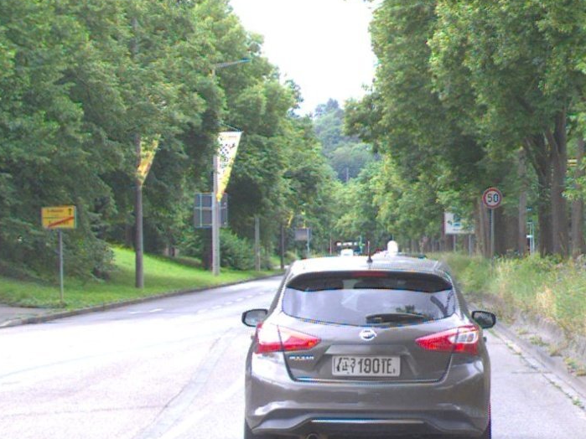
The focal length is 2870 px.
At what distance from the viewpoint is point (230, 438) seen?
931 inches

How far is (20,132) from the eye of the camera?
77618 millimetres

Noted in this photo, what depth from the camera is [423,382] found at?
1941 cm

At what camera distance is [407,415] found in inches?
760

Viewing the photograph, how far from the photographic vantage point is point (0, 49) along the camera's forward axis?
65.4 meters

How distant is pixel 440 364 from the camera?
19.5m

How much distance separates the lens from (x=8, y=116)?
77.7m

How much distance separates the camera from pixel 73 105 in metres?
80.5
